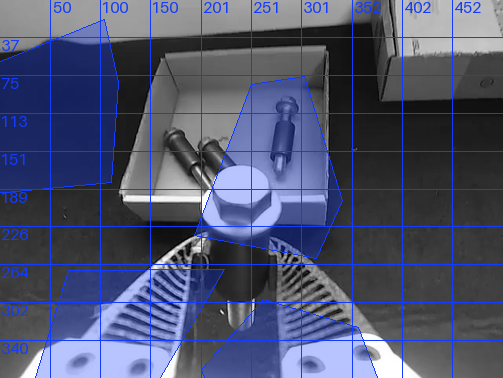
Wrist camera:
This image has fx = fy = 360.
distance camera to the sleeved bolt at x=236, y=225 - 10 cm.
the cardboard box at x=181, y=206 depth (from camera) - 29 cm.
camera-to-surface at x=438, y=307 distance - 24 cm.
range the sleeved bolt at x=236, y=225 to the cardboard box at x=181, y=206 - 19 cm.
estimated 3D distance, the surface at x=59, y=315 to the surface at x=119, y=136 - 18 cm.
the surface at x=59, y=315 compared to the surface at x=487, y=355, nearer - The surface at x=487, y=355.
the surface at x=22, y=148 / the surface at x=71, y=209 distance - 12 cm.
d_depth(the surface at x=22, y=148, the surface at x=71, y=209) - 6 cm.
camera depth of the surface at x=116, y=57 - 46 cm.
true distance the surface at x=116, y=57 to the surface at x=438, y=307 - 44 cm.
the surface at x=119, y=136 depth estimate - 39 cm.
